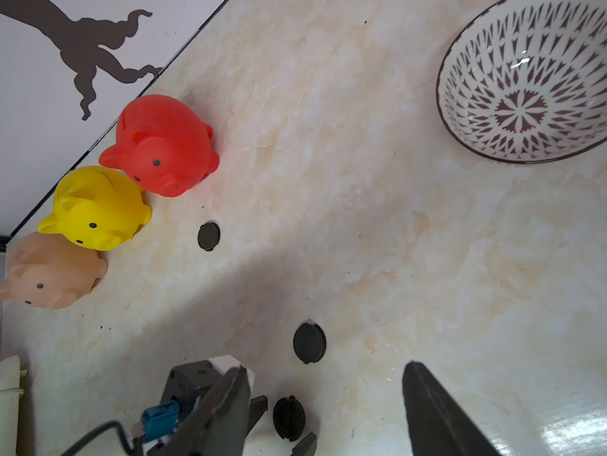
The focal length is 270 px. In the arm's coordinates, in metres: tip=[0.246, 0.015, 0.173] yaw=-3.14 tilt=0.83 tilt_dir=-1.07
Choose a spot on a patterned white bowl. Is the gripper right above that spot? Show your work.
Patterned white bowl: at (549, 75)
Going straight down, the gripper lands at: (415, 333)
Offset right in the picture ≈ 0.115 m
Offset up in the picture ≈ 0.181 m
Picture right, in the arm's axes = (cos(yaw), sin(yaw)) = (cos(-3.14), sin(-3.14)) = (-1.000, -0.002)
Picture up, in the arm's axes = (-sin(yaw), cos(yaw)) = (0.002, -1.000)
Move = offset right × picture right + offset up × picture up = 0.115 × (-1.000, -0.002) + 0.181 × (0.002, -1.000) = (-0.115, -0.181) m
Goal = tip + move = (0.246, 0.015) + (-0.115, -0.181) = (0.131, -0.166) m
Length of the move = √((-0.115)² + (-0.181)²) = 0.214 m
Lined up (within 0.02 m)? 0.214 ≥ 0.02, so no
